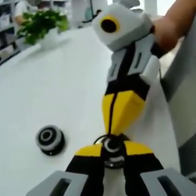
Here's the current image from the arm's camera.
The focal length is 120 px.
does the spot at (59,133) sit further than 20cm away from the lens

no

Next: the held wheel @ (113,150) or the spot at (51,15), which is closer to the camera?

the held wheel @ (113,150)

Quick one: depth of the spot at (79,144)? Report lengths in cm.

15cm

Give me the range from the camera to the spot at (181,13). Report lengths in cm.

14cm

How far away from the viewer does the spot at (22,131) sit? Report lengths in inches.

7in

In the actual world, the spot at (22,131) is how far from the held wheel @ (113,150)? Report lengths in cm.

17cm

